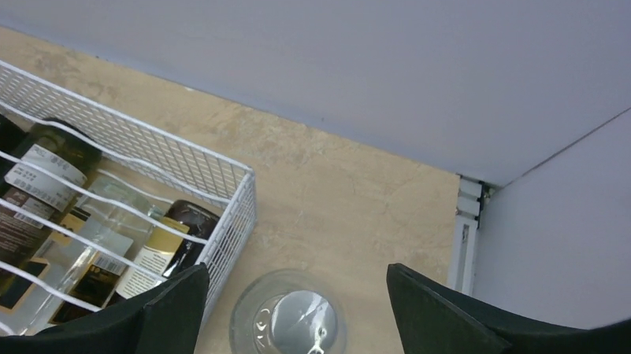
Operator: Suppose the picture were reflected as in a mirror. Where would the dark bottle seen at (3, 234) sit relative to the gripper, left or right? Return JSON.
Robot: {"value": "right"}
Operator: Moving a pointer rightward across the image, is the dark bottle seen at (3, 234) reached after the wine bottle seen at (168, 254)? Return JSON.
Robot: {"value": "no"}
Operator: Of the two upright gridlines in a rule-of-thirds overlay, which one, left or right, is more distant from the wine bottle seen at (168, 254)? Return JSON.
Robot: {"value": "right"}
